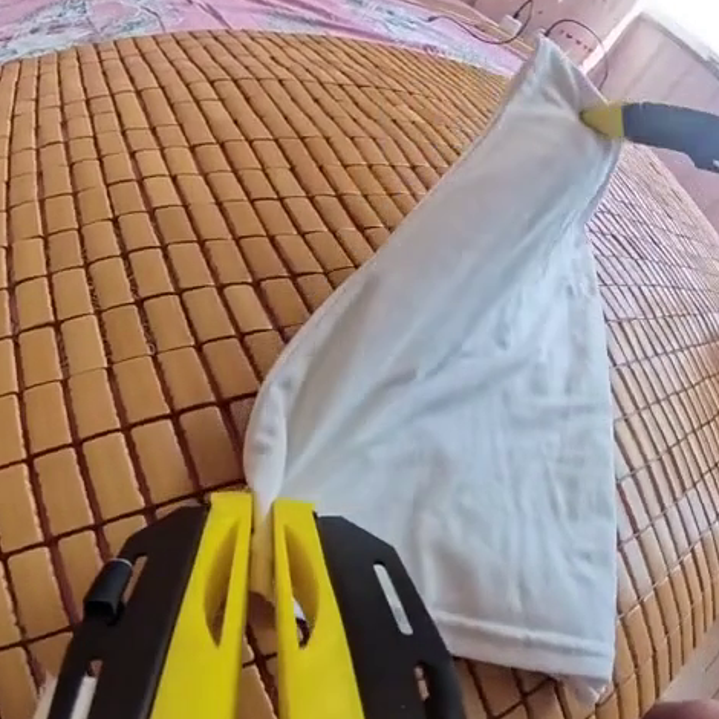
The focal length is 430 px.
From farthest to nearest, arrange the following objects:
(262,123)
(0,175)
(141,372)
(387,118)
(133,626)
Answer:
(387,118), (262,123), (0,175), (141,372), (133,626)

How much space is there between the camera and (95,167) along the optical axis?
0.275 metres

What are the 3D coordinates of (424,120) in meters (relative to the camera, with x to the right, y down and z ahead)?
(0.082, -0.275, 0.473)

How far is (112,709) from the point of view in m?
0.044

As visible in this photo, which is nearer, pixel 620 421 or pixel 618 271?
pixel 620 421

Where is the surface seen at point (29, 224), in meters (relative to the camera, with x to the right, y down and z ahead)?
(-0.206, -0.106, 0.231)

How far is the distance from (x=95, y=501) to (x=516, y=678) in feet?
0.780

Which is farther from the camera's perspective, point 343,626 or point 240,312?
point 240,312

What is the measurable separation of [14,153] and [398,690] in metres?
0.414

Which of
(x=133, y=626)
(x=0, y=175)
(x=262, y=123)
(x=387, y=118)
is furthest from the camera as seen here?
(x=387, y=118)

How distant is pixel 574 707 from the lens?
188mm

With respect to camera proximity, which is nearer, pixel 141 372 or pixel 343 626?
pixel 343 626

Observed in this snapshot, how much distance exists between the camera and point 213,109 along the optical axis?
0.355 metres

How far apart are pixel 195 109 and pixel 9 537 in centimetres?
37.0

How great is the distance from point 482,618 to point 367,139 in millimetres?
398

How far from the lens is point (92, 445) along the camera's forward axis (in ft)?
0.567

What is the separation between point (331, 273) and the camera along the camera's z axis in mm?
282

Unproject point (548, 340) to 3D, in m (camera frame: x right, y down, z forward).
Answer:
(0.141, -0.020, 0.319)

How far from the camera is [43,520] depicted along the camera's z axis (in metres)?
0.146

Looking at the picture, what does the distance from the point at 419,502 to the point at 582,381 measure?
180 mm

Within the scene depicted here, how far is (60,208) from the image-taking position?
245 mm

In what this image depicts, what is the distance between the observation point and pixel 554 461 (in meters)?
0.268

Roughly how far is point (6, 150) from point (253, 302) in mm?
261
